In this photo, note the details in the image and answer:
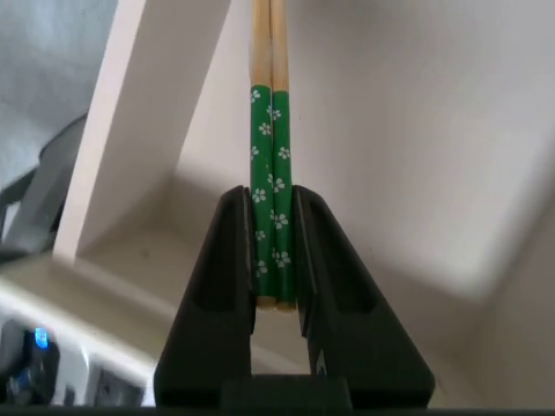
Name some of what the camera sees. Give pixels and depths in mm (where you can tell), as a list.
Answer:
- pale drawer (417, 150): 344 mm
- chopsticks (267, 185)

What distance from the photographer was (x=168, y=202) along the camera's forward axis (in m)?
0.376

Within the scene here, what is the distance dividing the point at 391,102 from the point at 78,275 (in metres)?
0.289

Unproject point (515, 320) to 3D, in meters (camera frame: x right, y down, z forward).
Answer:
(0.176, 0.084, 0.297)

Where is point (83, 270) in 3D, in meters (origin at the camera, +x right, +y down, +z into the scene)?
(-0.141, 0.046, 0.262)

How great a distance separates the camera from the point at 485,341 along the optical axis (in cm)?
32.1

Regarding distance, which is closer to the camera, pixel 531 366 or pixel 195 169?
pixel 531 366

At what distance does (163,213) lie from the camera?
374 mm

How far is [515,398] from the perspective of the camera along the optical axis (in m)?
0.269

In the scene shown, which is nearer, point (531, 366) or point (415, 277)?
point (531, 366)

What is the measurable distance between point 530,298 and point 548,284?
0.059 feet

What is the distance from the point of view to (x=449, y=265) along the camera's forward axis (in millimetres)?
356

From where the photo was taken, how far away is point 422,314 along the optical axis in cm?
36.7

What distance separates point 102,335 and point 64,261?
7.9cm

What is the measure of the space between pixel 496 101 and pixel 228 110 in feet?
0.735

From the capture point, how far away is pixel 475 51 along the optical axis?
12.13 inches

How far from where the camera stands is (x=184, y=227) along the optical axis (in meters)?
0.373
